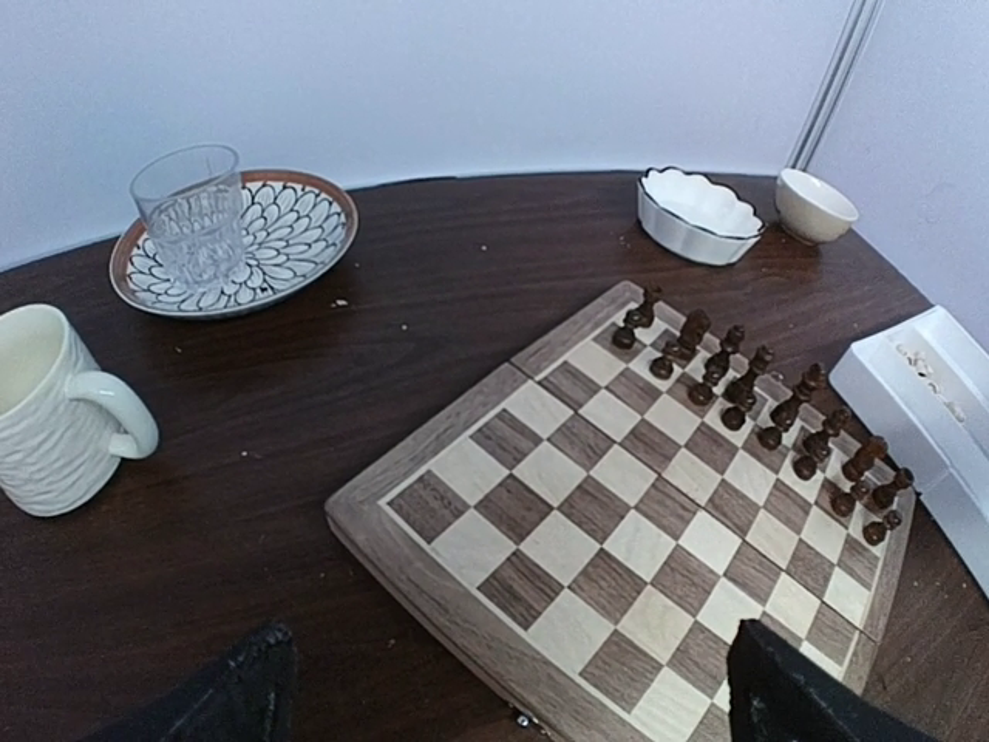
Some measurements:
Aligning the TCP with the white mug at <73, 418> requires a shift to the left.
Measured along the approach axis, the fingertips are short of the scalloped white bowl at <719, 238> by 15.9 inches.
The forward offset of the patterned plate at <300, 220> from the gripper's fingertips along the approach axis is 14.8 inches.
The end effector points straight at the scalloped white bowl at <719, 238> after shifting 7.6 inches right and 1.1 inches up.
The horizontal offset in the image from the tool tip to the board at <575, 524> is 1.2 inches right.
Only counting the approach direction, the board at <575, 524> is forward of the fingertip plane by 5.6 inches.
Seen from the wrist camera, the patterned plate at <300, 220> is offset from the fingertips by 7.4 inches left.
For the fingertips to be even with the white mug at <73, 418>, the arm must advance 4.6 inches.
